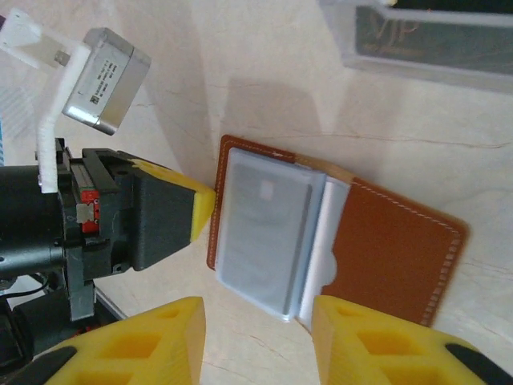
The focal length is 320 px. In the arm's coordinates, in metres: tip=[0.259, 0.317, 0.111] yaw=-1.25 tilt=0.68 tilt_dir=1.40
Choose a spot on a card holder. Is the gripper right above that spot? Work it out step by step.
Card holder: at (393, 249)
Where the gripper would land: (355, 238)
Error right in the picture ≈ 0.019 m
Error up in the picture ≈ -0.003 m
Picture right, in the arm's axes = (cos(yaw), sin(yaw)) = (cos(-1.25), sin(-1.25)) = (0.315, -0.949)
Picture up, in the arm's axes = (-sin(yaw), cos(yaw)) = (0.949, 0.315)
Move = error right × picture right + error up × picture up = 0.019 × (0.315, -0.949) + (-0.003) × (0.949, 0.315) = (0.003, -0.019) m
Target = tip + move = (0.259, 0.317) + (0.003, -0.019) = (0.262, 0.298) m
Length of the move = √(0.003² + (-0.019)²) = 0.019 m
Lined up (within 0.02 m)? 0.019 < 0.02, so yes
